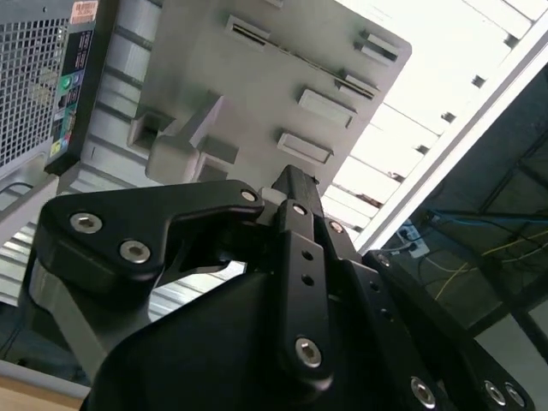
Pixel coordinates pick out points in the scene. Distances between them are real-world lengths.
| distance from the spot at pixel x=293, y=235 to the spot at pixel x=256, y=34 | 243 millimetres |
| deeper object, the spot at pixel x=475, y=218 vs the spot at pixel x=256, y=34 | The spot at pixel x=475, y=218 |
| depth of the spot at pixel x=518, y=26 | 296 millimetres |
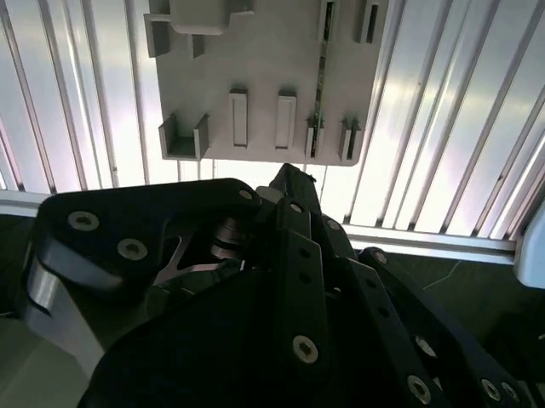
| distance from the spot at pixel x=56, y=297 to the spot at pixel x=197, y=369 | 37 millimetres |
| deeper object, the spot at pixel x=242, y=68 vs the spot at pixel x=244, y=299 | The spot at pixel x=242, y=68 |
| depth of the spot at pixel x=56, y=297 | 73 millimetres |
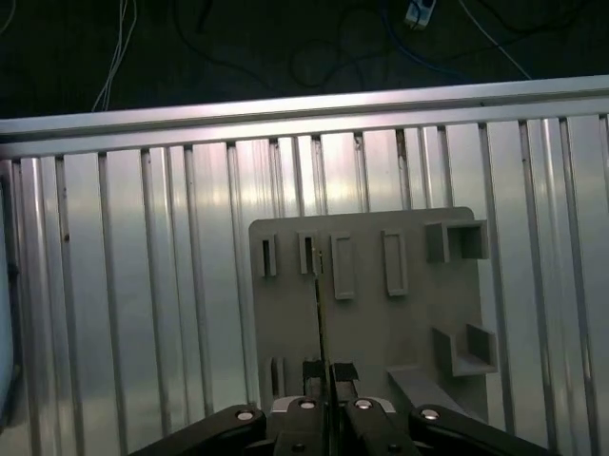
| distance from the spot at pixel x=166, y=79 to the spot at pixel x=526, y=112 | 1111 millimetres |
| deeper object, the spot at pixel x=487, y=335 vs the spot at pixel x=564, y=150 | The spot at pixel x=564, y=150 |
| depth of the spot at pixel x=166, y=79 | 1182 millimetres |
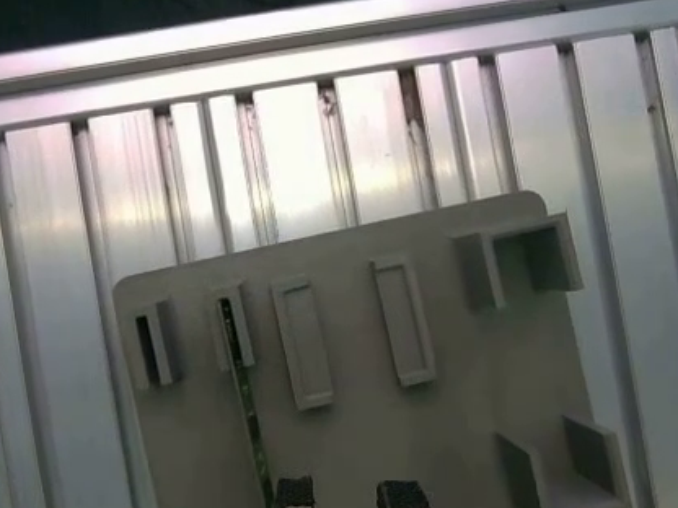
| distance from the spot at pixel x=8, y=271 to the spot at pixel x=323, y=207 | 153 millimetres |
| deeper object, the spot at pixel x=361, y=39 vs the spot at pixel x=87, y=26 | The spot at pixel x=87, y=26 |
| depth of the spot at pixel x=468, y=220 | 307 millimetres |
